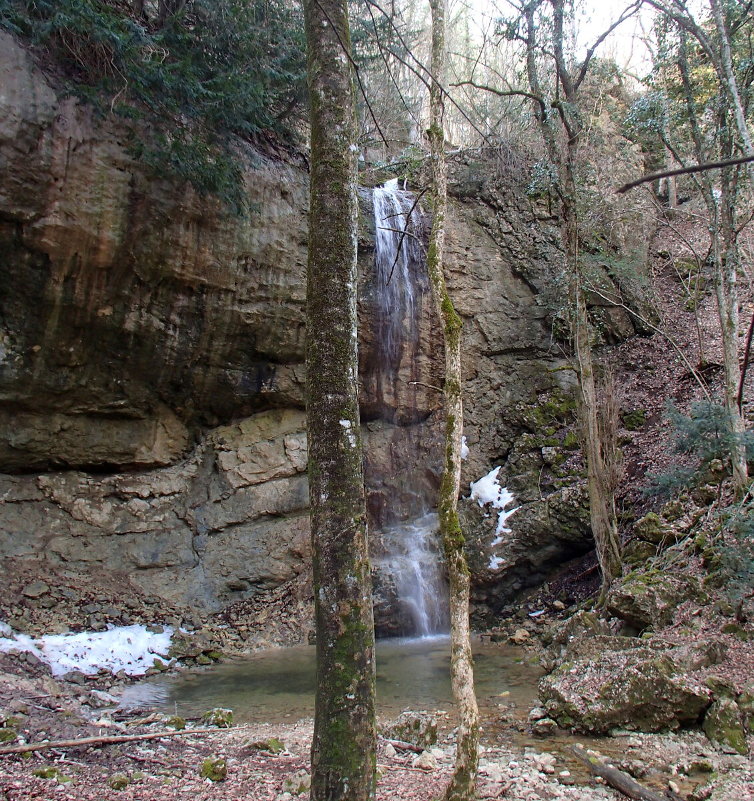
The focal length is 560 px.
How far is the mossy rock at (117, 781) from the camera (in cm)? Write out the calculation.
Edges: (107, 781), (130, 781)
Physical size: about 16.4 cm
Size in the image = 130 - 107 = 23 px
Distance from the camera = focal length * physical size / size in the image = 560 * 16.4 / 23 = 399.3 cm
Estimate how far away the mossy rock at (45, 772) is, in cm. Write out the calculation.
Edges: (32, 773), (60, 773)
Physical size: about 20.9 cm
Size in the image = 60 - 32 = 28 px
Distance from the camera = focal length * physical size / size in the image = 560 * 20.9 / 28 = 418.0 cm
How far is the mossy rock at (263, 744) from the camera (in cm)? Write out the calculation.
Edges: (245, 743), (284, 750)
Physical size: about 36.5 cm
Size in the image = sqrt((284 - 245)^2 + (750 - 743)^2) = 40 px
Distance from the camera = focal length * physical size / size in the image = 560 * 36.5 / 40 = 511.0 cm
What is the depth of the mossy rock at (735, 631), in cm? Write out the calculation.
Edges: (723, 625), (750, 636)
Physical size: about 32.3 cm
Size in the image = sqrt((750 - 723)^2 + (636 - 625)^2) = 29 px
Distance from the camera = focal length * physical size / size in the image = 560 * 32.3 / 29 = 623.7 cm
